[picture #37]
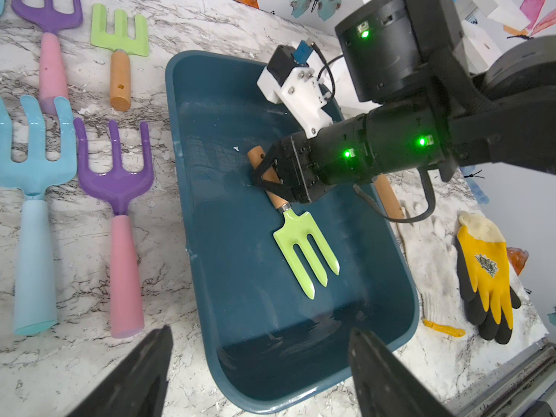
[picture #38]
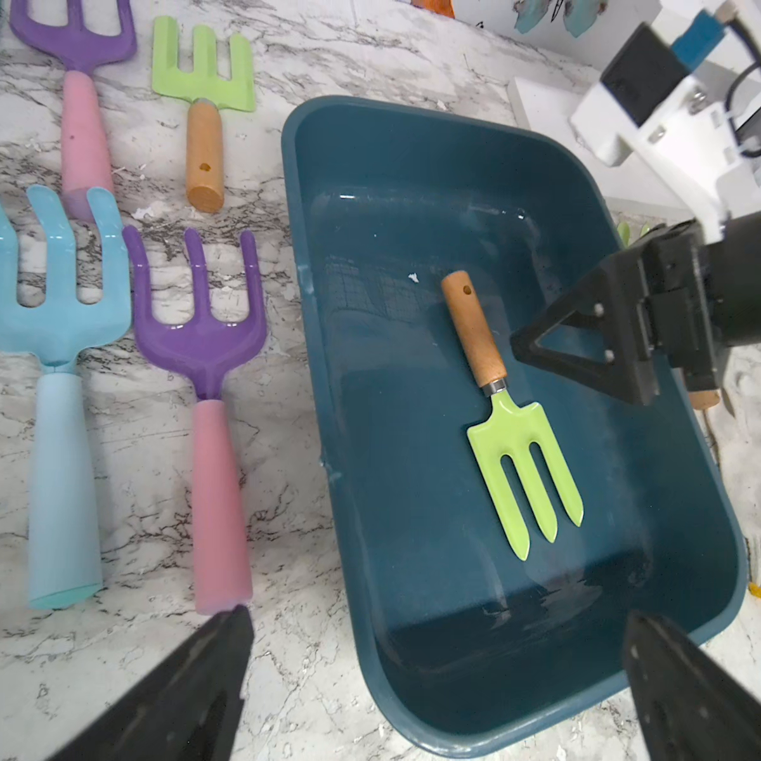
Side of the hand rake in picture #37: left.
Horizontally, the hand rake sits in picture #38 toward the right.
